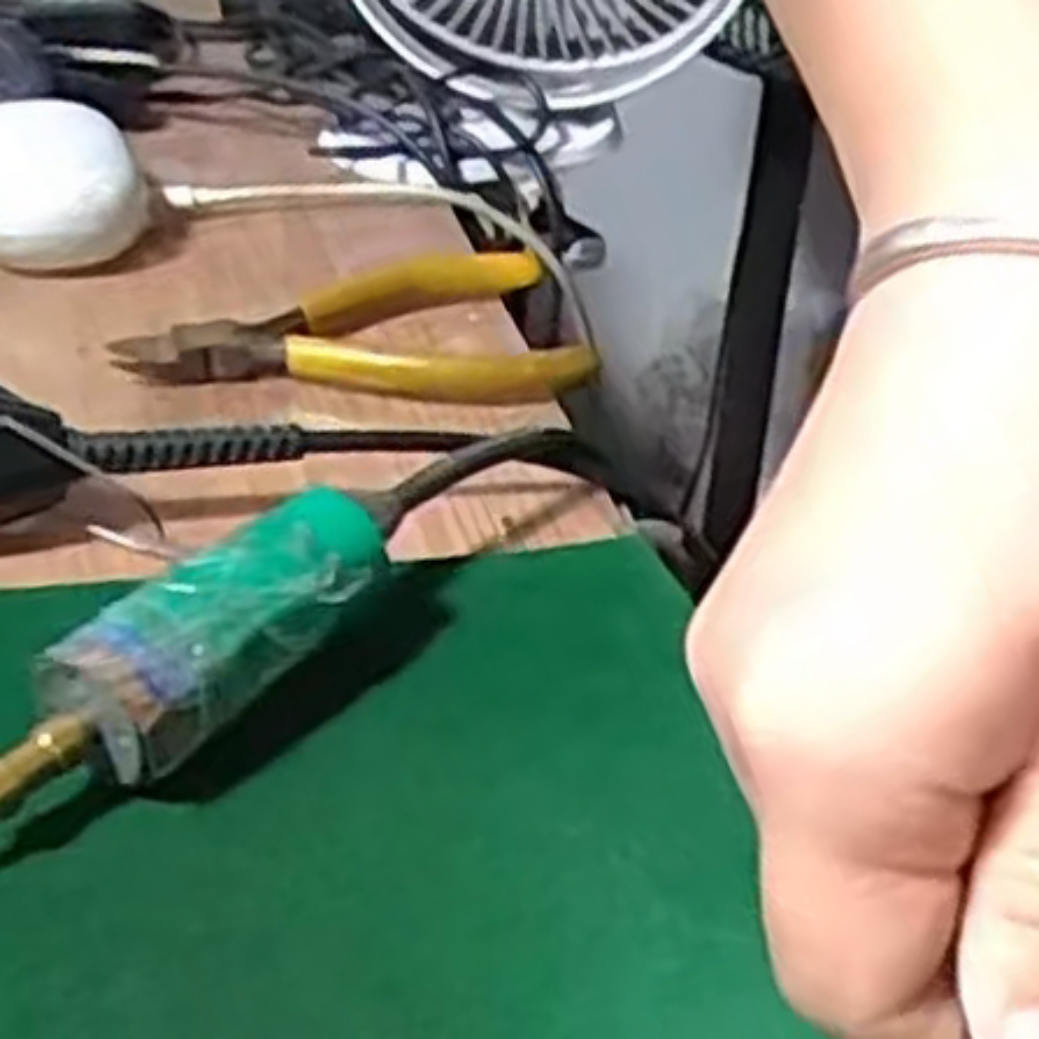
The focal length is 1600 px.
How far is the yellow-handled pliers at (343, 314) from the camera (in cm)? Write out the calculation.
Edges: (108, 344), (594, 348)
Real size across the view: about 13.4 cm
Size in the image = sqrt((594 - 108)^2 + (348 - 344)^2) = 486 px
Depth = focal length * real size / size in the image = 1600 * 13.4 / 486 = 44.1 cm
